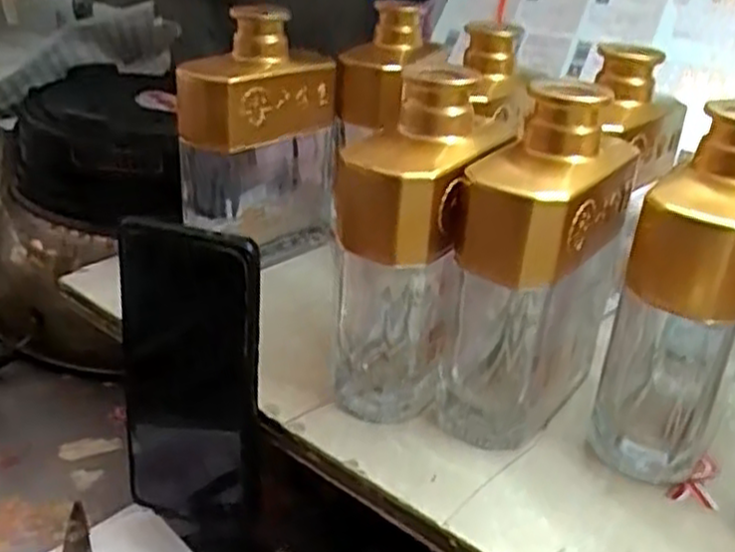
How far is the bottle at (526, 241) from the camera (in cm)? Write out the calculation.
Edges: (568, 79), (493, 449)
Actual span ≈ 18.7 cm
Apparent span = √((568 − 493)² + (449 − 79)²) = 378 px
Focal length ≈ 770 px
Depth = focal length × actual span ÷ apparent span = 770 × 18.7 ÷ 378 = 38.1 cm
